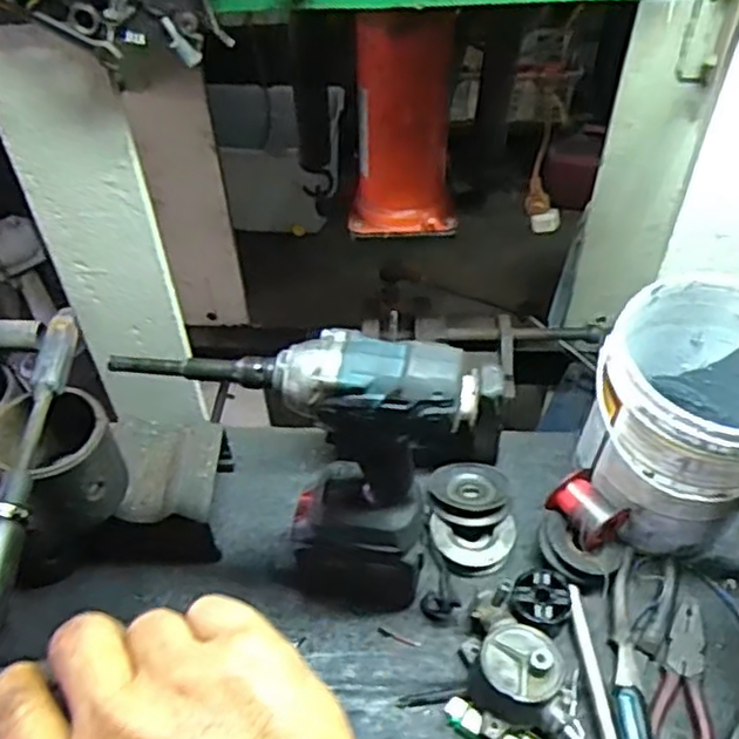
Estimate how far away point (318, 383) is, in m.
0.580
